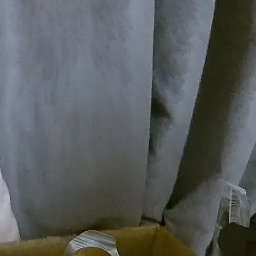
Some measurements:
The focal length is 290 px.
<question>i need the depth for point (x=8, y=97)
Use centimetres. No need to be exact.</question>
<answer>Somewhere near 28 cm.</answer>
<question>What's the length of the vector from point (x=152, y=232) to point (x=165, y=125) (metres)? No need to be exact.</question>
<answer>About 0.15 m, straight-line.</answer>
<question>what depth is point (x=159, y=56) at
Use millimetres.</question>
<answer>That's 297 mm.</answer>
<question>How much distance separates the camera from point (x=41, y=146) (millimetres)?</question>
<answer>About 297 mm.</answer>
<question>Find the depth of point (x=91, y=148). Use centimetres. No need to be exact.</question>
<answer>About 29 cm from the camera.</answer>
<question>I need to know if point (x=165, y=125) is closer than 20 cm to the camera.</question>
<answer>No</answer>
